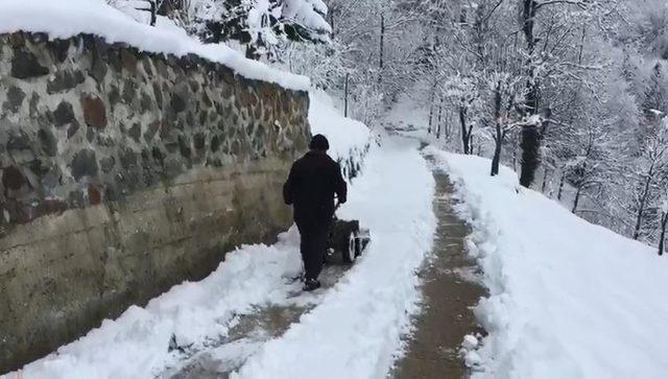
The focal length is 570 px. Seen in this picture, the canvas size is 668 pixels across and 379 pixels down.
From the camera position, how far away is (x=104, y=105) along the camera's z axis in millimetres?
4945

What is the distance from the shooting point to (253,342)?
16.6ft

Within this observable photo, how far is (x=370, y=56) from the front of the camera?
48.0m

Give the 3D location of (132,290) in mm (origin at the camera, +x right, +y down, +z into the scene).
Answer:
(-1834, 920, 5133)

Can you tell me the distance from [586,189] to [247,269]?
33.7 m

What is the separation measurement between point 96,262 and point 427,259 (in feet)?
16.9

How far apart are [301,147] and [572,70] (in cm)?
2000

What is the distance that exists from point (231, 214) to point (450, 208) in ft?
25.6

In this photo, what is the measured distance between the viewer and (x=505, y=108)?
20.6 meters

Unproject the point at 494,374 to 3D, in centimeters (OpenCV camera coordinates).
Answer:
(135, 155, 475)

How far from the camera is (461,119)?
3322cm

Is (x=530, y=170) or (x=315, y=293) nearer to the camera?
(x=315, y=293)

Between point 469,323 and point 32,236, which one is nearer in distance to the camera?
point 32,236

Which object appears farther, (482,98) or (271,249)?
(482,98)

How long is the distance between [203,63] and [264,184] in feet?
7.13

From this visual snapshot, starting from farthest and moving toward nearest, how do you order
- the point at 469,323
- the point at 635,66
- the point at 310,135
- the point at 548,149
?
the point at 635,66, the point at 548,149, the point at 310,135, the point at 469,323

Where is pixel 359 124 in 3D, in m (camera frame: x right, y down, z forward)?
(1.24, -3.13, 27.36)

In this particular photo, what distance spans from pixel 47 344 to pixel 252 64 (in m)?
4.67

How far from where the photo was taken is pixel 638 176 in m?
29.9

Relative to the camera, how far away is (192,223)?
6156 millimetres

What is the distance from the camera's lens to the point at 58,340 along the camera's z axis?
4246 millimetres

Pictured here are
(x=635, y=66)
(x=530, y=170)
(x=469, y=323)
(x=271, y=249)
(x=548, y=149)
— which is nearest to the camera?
(x=469, y=323)

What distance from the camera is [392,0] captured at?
4888cm
